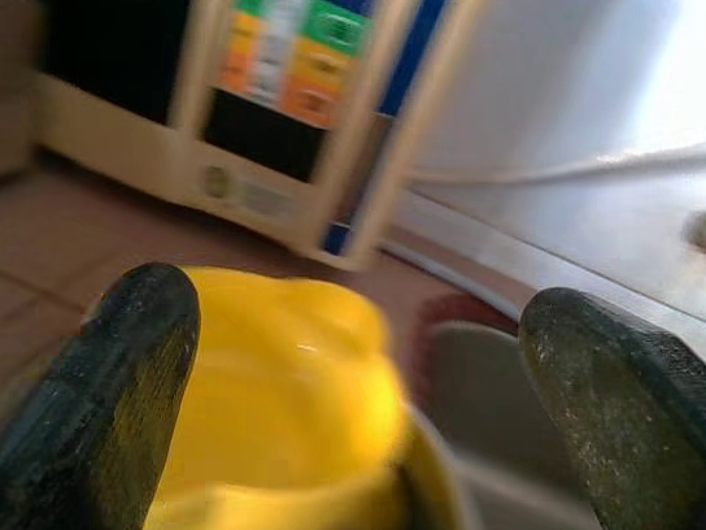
Could you estimate how far pixel x=244, y=72 is from the camera? Reply in plain English.
Answer: Pixel x=244, y=72 sits about 27.2 centimetres away.
Could you estimate how far pixel x=704, y=56 is from the camera? Reply in plain English.
Answer: Pixel x=704, y=56 sits about 39.2 centimetres away.
Could you estimate how far pixel x=580, y=131 is from the camera? Reply in plain English.
Answer: Pixel x=580, y=131 sits about 42.1 centimetres away.
Could you estimate how far pixel x=663, y=333 is from the camera? Reply in plain English.
Answer: Pixel x=663, y=333 sits about 7.7 centimetres away.
Could you estimate how far pixel x=138, y=438 is from the camera? Reply in plain English.
Answer: Pixel x=138, y=438 sits about 6.8 centimetres away.
Could you estimate how far pixel x=49, y=72 is from the camera? Reply in plain English.
Answer: Pixel x=49, y=72 sits about 28.7 centimetres away.
